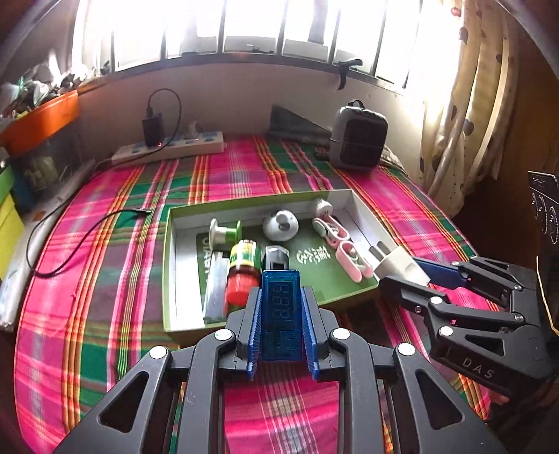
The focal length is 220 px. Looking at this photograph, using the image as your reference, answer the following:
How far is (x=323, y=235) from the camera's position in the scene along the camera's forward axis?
0.846 feet

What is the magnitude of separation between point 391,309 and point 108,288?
310 millimetres

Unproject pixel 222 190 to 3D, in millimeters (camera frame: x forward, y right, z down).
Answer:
(312, -85, -70)

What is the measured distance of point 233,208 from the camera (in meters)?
0.249

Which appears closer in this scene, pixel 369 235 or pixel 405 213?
pixel 369 235

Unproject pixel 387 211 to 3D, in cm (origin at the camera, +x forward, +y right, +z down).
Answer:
(33.0, 18.4, -4.4)

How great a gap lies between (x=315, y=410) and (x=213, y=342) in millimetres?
125

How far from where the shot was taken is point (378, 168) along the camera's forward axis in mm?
467

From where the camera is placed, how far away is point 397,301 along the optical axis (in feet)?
0.420

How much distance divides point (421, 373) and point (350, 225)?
24.9 cm

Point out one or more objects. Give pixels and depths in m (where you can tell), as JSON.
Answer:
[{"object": "green box", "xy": [182, 328]}, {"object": "blue usb meter", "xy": [281, 304], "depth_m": 0.113}]

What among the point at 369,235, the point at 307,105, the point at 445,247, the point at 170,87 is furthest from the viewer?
the point at 307,105

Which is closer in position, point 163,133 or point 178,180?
point 178,180

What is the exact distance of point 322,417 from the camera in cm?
12.4

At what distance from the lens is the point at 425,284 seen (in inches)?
5.22

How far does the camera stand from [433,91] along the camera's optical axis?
393mm

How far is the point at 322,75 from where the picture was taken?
0.426 metres

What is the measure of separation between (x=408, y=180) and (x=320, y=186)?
269mm
